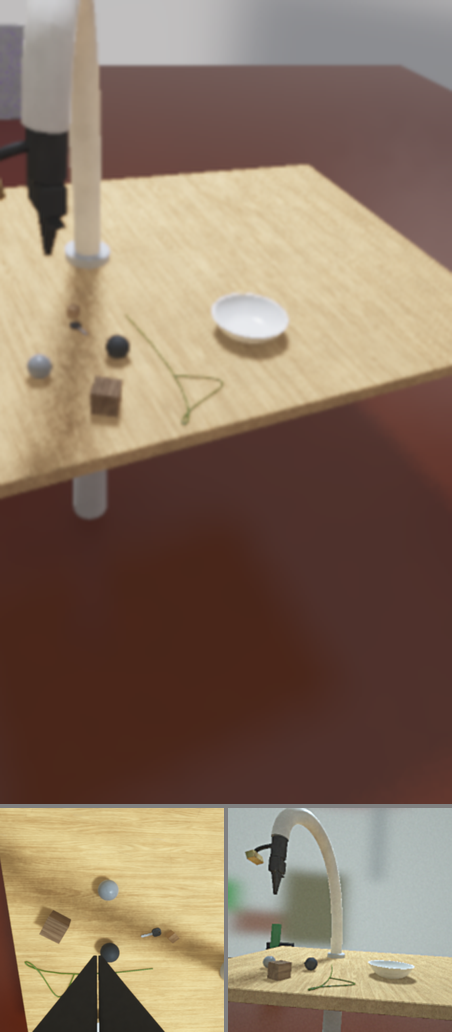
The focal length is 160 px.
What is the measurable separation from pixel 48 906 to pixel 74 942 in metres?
0.098

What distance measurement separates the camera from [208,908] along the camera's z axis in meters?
0.380

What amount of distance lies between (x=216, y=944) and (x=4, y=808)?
51.6 cm

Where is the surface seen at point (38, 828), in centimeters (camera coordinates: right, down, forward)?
(-13.1, -16.2, 28.0)

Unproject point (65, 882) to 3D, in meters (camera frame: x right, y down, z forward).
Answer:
(-0.092, -0.075, 0.317)

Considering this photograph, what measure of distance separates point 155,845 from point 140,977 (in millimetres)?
301

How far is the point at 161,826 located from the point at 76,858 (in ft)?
0.543

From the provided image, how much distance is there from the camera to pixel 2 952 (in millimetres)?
1186

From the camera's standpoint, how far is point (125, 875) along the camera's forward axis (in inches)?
12.96

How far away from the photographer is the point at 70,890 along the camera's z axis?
324 millimetres

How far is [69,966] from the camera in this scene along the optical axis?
38.3cm

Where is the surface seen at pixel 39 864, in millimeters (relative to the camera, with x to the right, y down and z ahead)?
(-137, -106, 299)

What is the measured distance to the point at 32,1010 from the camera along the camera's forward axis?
41.1cm

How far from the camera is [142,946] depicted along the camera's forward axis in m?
0.389

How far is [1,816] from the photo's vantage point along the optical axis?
0.266 meters

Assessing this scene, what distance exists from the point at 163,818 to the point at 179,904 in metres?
0.168

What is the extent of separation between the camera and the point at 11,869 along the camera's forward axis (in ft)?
0.967
